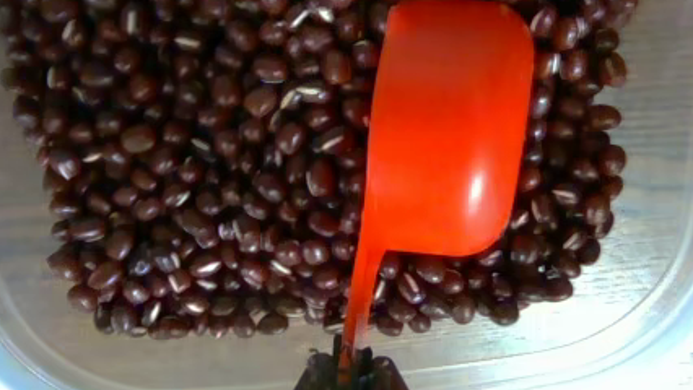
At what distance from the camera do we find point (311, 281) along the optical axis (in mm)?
124

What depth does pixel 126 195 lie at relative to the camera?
120 mm

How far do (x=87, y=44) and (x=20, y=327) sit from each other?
133 millimetres

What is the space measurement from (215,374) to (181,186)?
0.107 meters

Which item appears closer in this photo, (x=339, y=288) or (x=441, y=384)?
(x=339, y=288)

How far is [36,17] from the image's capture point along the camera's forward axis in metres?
0.110

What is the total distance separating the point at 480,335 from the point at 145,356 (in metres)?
0.124

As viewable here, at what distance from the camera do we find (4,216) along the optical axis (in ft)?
0.592

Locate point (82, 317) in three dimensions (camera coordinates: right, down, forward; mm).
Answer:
(-95, 44, 193)

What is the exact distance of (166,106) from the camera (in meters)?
0.117

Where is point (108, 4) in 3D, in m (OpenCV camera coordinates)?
(-0.049, -0.039, 0.108)

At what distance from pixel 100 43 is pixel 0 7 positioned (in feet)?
0.070

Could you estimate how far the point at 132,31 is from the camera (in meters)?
0.110

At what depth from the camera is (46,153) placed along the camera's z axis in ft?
0.386

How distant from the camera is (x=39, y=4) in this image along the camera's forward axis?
0.108 metres

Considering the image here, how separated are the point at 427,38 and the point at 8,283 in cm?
17.2

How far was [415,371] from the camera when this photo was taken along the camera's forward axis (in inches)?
7.75

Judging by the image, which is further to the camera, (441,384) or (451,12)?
(441,384)

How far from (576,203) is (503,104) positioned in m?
0.035

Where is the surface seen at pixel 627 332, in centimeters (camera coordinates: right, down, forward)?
(10.3, 5.0, 19.0)

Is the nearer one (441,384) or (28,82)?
(28,82)
